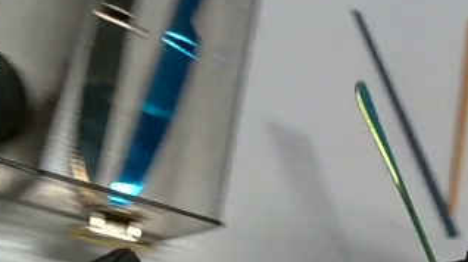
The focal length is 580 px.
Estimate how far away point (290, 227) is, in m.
0.362
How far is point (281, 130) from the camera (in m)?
0.370
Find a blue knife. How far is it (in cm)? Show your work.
Location: (181, 41)
Edge pixels: (162, 42), (197, 54)
Apparent size = sqrt((197 - 162)^2 + (54 - 42)^2) = 37 px
Physical size ≈ 2.0 cm
Distance from the camera = focal length * physical size / apparent size = 580 * 2.0 / 37 = 31.4 cm
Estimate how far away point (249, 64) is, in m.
0.363
